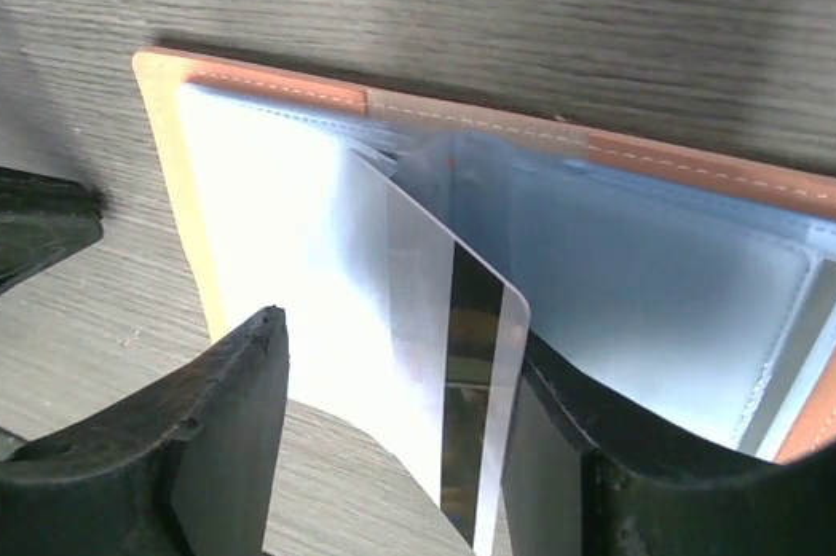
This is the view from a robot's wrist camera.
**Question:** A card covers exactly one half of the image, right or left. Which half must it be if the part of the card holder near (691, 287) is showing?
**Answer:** left

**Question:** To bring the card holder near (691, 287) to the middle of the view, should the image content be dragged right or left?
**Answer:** left

